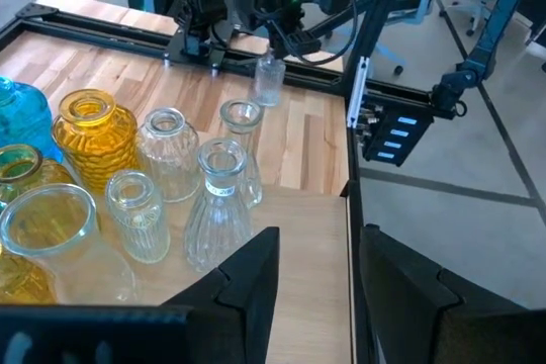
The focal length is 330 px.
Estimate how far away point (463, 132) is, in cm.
233.3
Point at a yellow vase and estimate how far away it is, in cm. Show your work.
Position in the image: (94, 125)
Edge pixels: (65, 157), (131, 113)
Apparent size = sqrt((131 - 65)^2 + (157 - 113)^2) = 79 px
Real size: about 7.1 cm
Distance from the camera = focal length * real size / apparent size = 330 * 7.1 / 79 = 29.7 cm
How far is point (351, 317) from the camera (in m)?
0.32
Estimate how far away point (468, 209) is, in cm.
186.6
